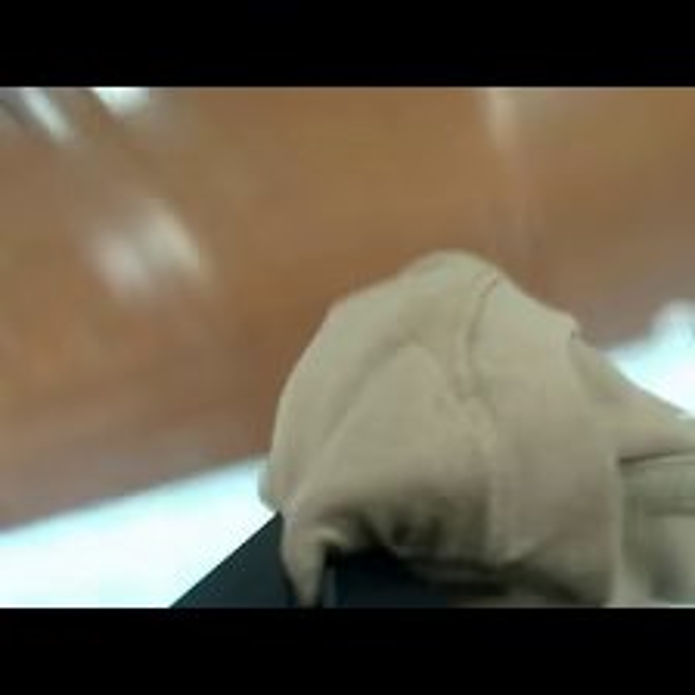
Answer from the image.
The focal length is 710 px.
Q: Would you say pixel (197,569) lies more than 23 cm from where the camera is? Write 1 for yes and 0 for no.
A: 1
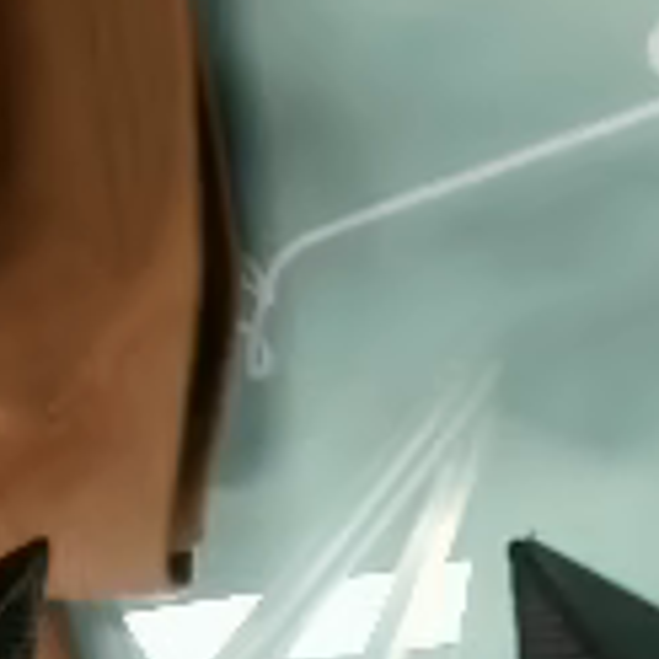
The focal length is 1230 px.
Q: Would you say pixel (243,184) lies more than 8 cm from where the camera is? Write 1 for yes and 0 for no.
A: 1
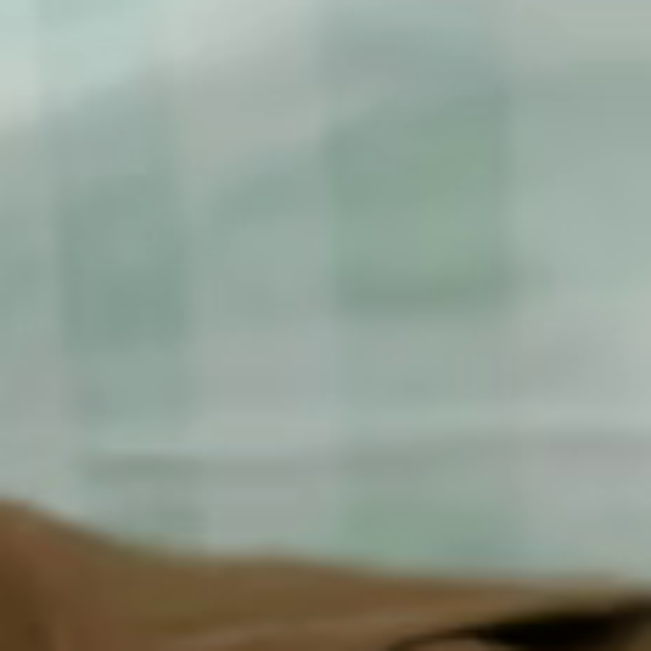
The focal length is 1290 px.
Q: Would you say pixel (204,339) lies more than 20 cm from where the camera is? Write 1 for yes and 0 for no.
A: 1
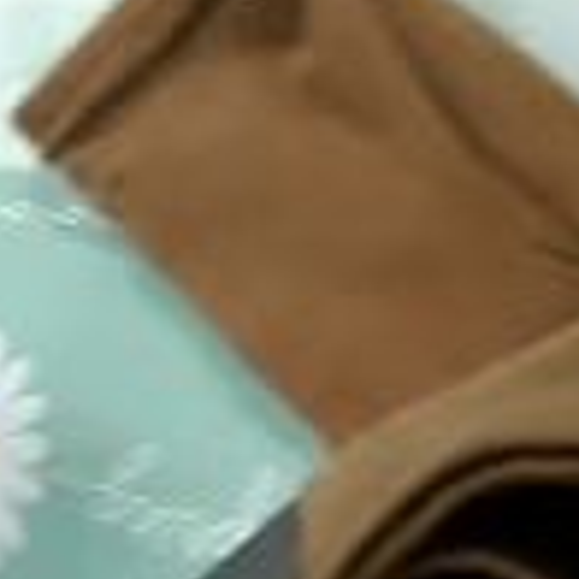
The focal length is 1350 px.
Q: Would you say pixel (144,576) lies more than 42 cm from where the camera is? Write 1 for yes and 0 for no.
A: 1
